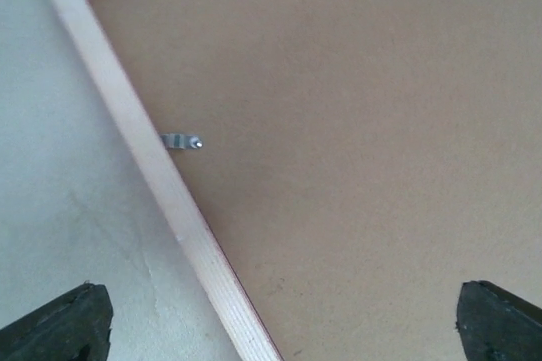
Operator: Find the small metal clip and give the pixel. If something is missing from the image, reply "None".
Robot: (x=181, y=141)
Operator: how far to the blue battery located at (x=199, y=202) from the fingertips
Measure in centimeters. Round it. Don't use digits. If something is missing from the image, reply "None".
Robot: None
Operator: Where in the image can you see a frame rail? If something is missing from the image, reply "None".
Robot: (x=167, y=190)
